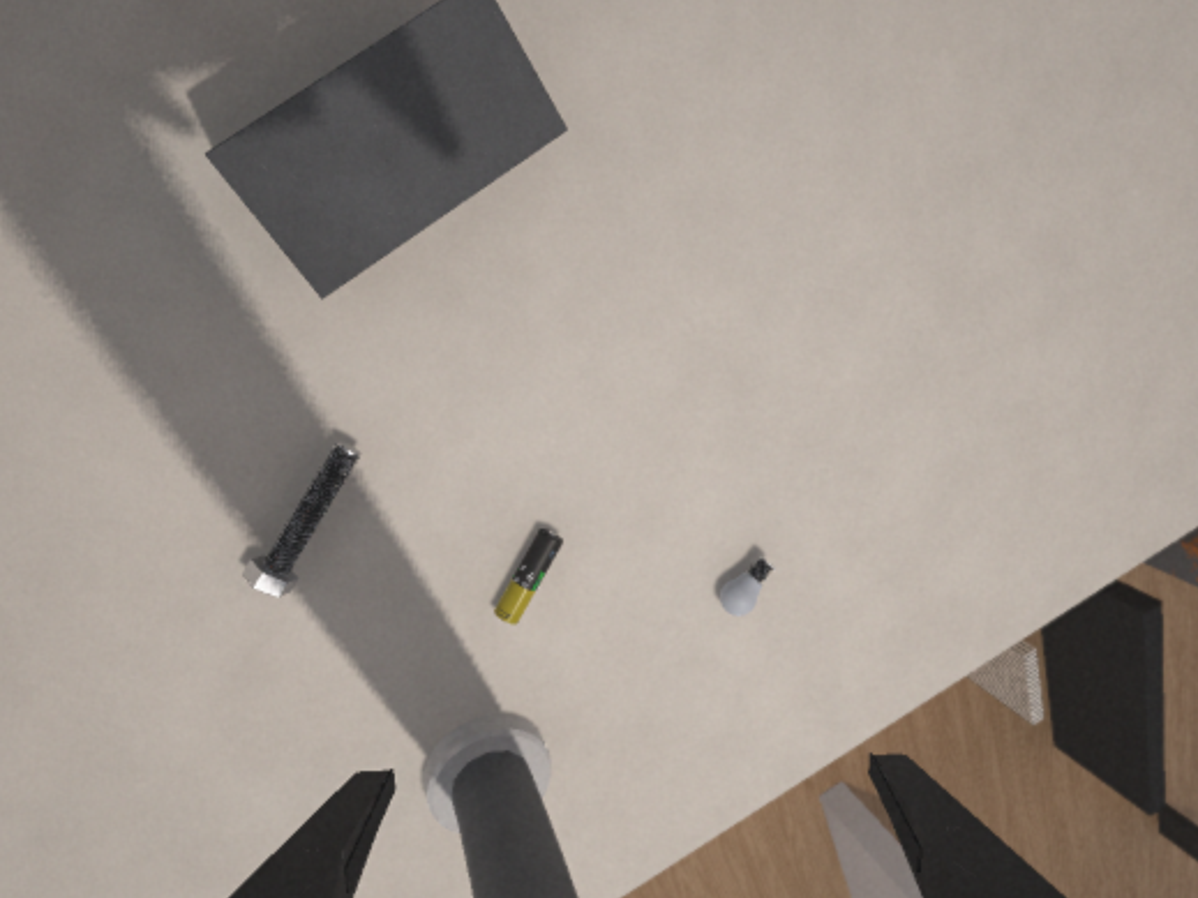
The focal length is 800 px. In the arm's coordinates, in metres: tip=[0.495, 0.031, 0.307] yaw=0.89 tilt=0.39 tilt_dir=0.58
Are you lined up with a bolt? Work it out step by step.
Bolt: at (301, 525)
Going straight down, the gripper lands at: (399, 376)
Error right in the image: about -0.065 m
Error up in the image: about -0.075 m
Image right, in the arm's axes = (cos(yaw), sin(yaw)) = (cos(0.89), sin(0.89)) = (0.629, 0.777)
Image up, in the arm's axes = (-sin(yaw), cos(yaw)) = (-0.777, 0.629)
Move = error right * image right + error up * image up = -0.065 * (0.629, 0.777) + (-0.075) * (-0.777, 0.629) = (0.017, -0.098) m
Target = tip + move = (0.495, 0.031) + (0.017, -0.098) = (0.512, -0.067) m
Distance to move = sqrt(0.017^2 + (-0.098)^2) = 0.099 m
Lined up (within 0.02 m)? 0.099 >= 0.02, so no
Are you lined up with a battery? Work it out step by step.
Battery: at (527, 575)
Going straight down, the gripper lands at: (399, 376)
Error right in the image: about 0.063 m
Error up in the image: about -0.137 m
Image right, in the arm's axes = (cos(yaw), sin(yaw)) = (cos(0.89), sin(0.89)) = (0.629, 0.777)
Image up, in the arm's axes = (-sin(yaw), cos(yaw)) = (-0.777, 0.629)
Move = error right * image right + error up * image up = 0.063 * (0.629, 0.777) + (-0.137) * (-0.777, 0.629) = (0.146, -0.037) m
Target = tip + move = (0.495, 0.031) + (0.146, -0.037) = (0.641, -0.006) m
Distance to move = sqrt(0.146^2 + (-0.037)^2) = 0.151 m
Lined up (within 0.02 m)? 0.151 >= 0.02, so no
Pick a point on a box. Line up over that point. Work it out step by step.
Box: at (391, 139)
Going straight down, the gripper lands at: (399, 376)
Error right in the image: about 0.002 m
Error up in the image: about 0.125 m
Image right, in the arm's axes = (cos(yaw), sin(yaw)) = (cos(0.89), sin(0.89)) = (0.629, 0.777)
Image up, in the arm's axes = (-sin(yaw), cos(yaw)) = (-0.777, 0.629)
Move = error right * image right + error up * image up = 0.002 * (0.629, 0.777) + 0.125 * (-0.777, 0.629) = (-0.096, 0.080) m
Target = tip + move = (0.495, 0.031) + (-0.096, 0.080) = (0.399, 0.111) m
Distance to move = sqrt((-0.096)^2 + 0.080^2) = 0.125 m
Lined up to begin with (within 0.02 m)? 0.125 >= 0.02, so no
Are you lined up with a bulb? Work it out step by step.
Bulb: at (744, 589)
Going straight down, the gripper lands at: (399, 376)
Error right in the image: about 0.225 m
Error up in the image: about -0.181 m
Image right, in the arm's axes = (cos(yaw), sin(yaw)) = (cos(0.89), sin(0.89)) = (0.629, 0.777)
Image up, in the arm's axes = (-sin(yaw), cos(yaw)) = (-0.777, 0.629)
Move = error right * image right + error up * image up = 0.225 * (0.629, 0.777) + (-0.181) * (-0.777, 0.629) = (0.282, 0.061) m
Target = tip + move = (0.495, 0.031) + (0.282, 0.061) = (0.777, 0.092) m
Distance to move = sqrt(0.282^2 + 0.061^2) = 0.289 m
Lined up (within 0.02 m)? 0.289 >= 0.02, so no
